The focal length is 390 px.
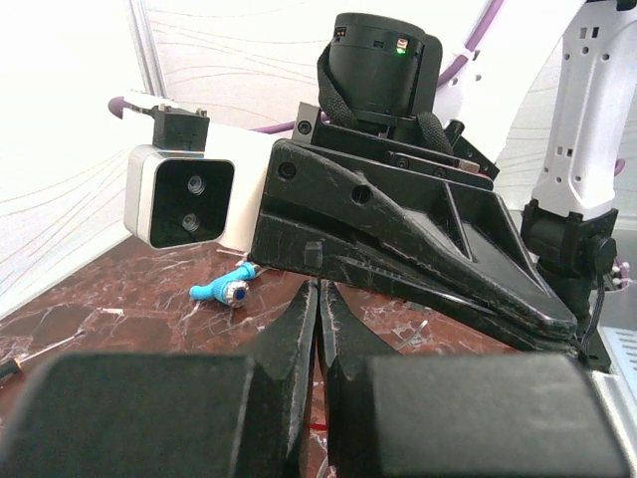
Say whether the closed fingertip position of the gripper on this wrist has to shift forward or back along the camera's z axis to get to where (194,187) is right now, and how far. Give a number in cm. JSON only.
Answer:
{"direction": "forward", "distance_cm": 2.0}

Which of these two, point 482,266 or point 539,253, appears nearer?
point 482,266

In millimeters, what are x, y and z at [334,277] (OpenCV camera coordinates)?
(6, 15, 160)

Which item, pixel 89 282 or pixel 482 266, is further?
pixel 89 282

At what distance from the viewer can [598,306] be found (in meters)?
0.414

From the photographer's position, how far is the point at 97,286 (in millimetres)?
619

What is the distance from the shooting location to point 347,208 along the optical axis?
151 millimetres

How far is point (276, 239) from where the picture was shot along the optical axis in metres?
0.166

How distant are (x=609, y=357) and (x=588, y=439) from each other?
49.6cm

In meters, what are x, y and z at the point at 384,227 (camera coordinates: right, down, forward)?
(0.024, -0.005, 0.144)

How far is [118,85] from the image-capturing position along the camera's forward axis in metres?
0.762

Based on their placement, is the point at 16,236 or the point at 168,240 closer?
the point at 168,240

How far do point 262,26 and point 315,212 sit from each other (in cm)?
69.3

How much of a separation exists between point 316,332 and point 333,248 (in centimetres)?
6.1

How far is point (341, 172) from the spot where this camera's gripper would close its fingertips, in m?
0.046

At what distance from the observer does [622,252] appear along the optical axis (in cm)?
60.0

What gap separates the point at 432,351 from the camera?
444 mm

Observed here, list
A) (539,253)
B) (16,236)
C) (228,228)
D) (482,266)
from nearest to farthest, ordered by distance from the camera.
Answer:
(482,266) → (228,228) → (539,253) → (16,236)

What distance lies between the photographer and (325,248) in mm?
160

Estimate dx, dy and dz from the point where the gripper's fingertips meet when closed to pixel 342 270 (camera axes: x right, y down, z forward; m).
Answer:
(0.016, -0.006, 0.007)

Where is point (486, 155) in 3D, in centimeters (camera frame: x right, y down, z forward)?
(11.8, -6.0, 27.5)

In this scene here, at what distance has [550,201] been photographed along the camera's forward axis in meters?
0.407

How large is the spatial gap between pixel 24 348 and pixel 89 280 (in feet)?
0.509

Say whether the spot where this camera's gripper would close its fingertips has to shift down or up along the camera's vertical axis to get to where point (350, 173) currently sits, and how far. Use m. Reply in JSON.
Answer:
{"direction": "up", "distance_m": 0.044}

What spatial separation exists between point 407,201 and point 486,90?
157 mm

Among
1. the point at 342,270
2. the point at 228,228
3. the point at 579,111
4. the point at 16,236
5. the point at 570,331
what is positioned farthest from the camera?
the point at 16,236

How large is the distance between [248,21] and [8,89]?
408mm
